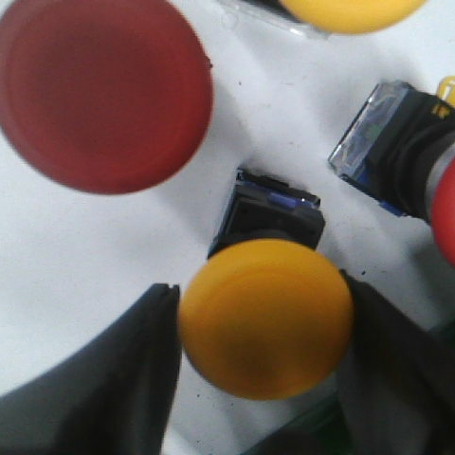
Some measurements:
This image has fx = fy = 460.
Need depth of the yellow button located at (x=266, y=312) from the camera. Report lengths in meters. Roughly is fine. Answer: 0.10
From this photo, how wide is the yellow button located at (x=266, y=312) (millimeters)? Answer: 40
